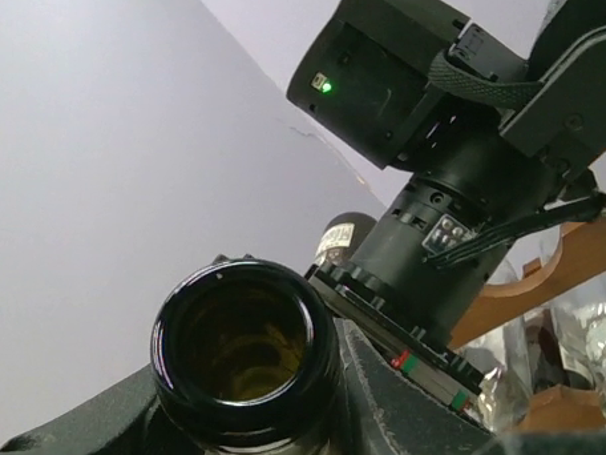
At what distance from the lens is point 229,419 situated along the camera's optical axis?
0.09 meters

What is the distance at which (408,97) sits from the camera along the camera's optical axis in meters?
0.25

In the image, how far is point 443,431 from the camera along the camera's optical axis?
75mm

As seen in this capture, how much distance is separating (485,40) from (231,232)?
0.54 m

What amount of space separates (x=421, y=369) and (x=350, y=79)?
0.12 metres

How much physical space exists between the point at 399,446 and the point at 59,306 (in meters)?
0.61

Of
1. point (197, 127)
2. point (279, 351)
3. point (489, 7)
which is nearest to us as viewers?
point (279, 351)

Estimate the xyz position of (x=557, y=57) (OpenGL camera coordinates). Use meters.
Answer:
(0.090, 0.060, -0.207)

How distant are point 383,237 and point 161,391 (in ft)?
0.57

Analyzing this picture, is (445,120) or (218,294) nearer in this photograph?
(218,294)

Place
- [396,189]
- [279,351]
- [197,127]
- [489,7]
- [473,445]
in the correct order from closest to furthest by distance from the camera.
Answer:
1. [473,445]
2. [279,351]
3. [489,7]
4. [197,127]
5. [396,189]

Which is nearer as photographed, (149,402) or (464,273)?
(149,402)

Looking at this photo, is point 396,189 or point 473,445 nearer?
point 473,445

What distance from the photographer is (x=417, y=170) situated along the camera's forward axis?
0.858 ft

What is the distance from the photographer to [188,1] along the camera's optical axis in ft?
2.71

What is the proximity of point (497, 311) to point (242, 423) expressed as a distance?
0.33 meters

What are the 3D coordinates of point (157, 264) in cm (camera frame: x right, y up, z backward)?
(-17.4, -4.4, -68.6)

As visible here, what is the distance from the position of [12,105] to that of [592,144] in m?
0.63

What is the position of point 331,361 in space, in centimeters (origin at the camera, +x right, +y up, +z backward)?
(0.5, -2.4, -10.1)

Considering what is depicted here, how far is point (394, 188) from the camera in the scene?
0.89 meters

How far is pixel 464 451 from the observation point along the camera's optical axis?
0.222 ft

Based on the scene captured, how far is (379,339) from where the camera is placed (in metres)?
0.22

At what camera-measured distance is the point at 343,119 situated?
257mm
